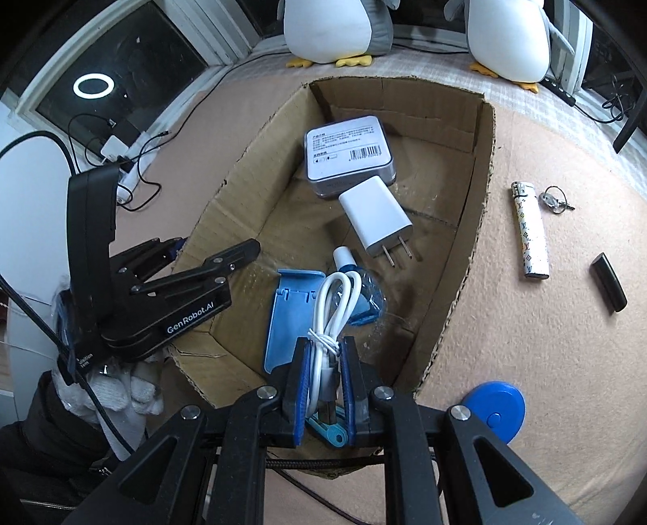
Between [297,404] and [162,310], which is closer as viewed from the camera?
[297,404]

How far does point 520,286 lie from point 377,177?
0.431ft

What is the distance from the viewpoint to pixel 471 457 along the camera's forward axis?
0.148 ft

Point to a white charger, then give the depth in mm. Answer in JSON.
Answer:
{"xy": [376, 216], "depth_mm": 156}

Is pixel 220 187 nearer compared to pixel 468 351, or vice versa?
pixel 468 351

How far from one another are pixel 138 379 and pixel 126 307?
0.07 meters

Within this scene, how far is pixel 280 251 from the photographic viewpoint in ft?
0.67

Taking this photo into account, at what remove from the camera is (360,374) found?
8.9 cm

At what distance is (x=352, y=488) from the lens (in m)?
0.14

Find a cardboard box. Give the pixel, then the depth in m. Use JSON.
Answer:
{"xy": [465, 259], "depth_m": 0.104}

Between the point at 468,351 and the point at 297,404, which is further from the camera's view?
the point at 468,351

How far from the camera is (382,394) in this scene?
7.7 centimetres

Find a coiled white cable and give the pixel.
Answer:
(336, 307)

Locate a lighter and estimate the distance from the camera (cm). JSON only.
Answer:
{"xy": [530, 238], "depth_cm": 13.5}

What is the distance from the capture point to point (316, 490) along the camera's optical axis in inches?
5.69

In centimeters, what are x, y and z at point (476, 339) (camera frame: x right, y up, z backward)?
(10.2, -4.0, -14.2)

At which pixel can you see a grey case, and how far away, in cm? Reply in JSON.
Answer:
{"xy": [350, 154], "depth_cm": 17.3}

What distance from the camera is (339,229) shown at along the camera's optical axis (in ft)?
0.62

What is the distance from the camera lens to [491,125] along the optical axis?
10.9 cm

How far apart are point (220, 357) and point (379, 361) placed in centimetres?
11.7

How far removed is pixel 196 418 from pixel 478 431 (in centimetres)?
8.7

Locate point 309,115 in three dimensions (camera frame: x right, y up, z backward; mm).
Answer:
(-14, 158, -202)

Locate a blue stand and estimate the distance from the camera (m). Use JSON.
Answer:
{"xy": [289, 319], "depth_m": 0.173}
